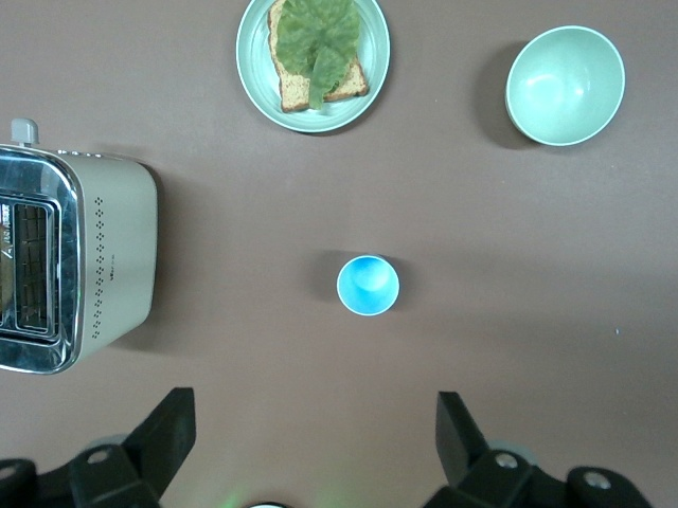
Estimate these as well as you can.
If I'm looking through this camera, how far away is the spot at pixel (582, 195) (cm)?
Approx. 55.6 cm
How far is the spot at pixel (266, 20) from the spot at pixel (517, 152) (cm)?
Approx. 37.7 cm
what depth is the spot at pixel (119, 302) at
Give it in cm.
Approx. 51.8 cm
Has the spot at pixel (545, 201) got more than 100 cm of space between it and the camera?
Nope
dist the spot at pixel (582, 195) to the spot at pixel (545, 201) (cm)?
Approx. 5.0 cm
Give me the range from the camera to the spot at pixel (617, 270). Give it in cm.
Approx. 57.0 cm
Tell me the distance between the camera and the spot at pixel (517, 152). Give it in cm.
Approx. 55.3 cm
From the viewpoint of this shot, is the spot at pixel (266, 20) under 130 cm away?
Yep
